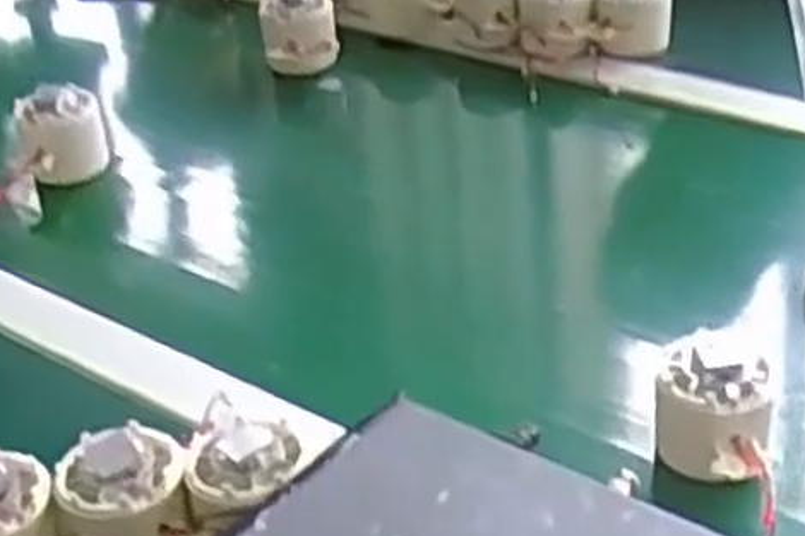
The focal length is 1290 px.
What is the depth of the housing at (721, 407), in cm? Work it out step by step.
Endpoints: (714, 330), (714, 483)
Real size ~ 7.0 cm
Size in the image = 483 - 330 = 153 px
Depth = focal length * real size / size in the image = 1290 * 7.0 / 153 = 59.0 cm
